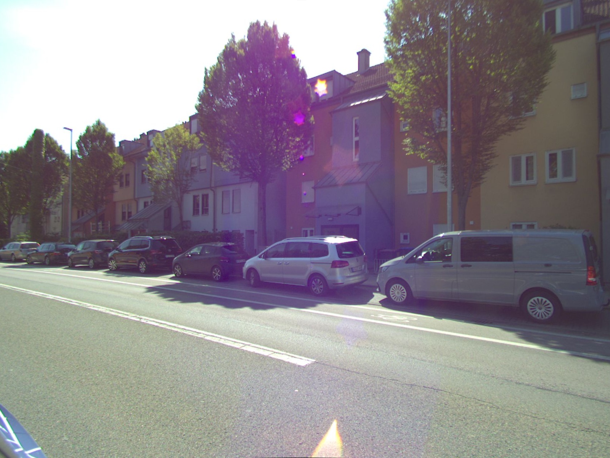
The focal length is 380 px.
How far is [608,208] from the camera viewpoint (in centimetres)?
1330

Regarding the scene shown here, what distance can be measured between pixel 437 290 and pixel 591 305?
300 centimetres

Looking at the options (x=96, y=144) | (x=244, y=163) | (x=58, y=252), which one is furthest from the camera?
(x=96, y=144)

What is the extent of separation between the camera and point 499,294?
8.42 m

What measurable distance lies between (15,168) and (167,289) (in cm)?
3365

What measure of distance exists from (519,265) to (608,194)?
811cm

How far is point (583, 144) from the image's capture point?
555 inches

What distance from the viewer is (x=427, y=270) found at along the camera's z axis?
9386 millimetres

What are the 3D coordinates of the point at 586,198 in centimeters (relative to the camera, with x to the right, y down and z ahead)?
(1035, -108, 1399)

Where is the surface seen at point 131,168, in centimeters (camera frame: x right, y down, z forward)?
(-1570, -534, 3437)

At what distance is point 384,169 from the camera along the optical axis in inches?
714

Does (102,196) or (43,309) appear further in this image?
(102,196)

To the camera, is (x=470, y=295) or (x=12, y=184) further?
(x=12, y=184)

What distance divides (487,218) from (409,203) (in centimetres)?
358

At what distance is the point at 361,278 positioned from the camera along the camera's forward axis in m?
11.2

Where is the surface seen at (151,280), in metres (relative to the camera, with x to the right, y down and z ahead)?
(-6.33, 2.07, 15.67)

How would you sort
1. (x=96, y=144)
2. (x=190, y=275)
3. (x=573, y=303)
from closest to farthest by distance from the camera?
(x=573, y=303) < (x=190, y=275) < (x=96, y=144)

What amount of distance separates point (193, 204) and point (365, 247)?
19.7 m

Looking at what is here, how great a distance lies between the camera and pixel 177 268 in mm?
16290

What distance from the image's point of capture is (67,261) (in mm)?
22870

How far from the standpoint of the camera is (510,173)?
51.3 feet

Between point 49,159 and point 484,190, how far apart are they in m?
39.0

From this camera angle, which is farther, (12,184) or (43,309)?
(12,184)
